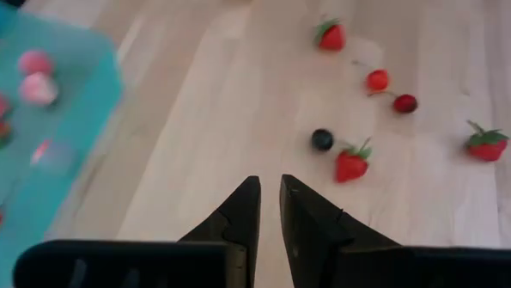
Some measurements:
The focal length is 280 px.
> Pulling the small red fruit located at (404, 104) toward the side edge of the photo it's farthest from: left or right?
left
> In an unaltered print of this photo, which half, right or left, should you tell a friend to check for the small red fruit located at (404, 104)?
right
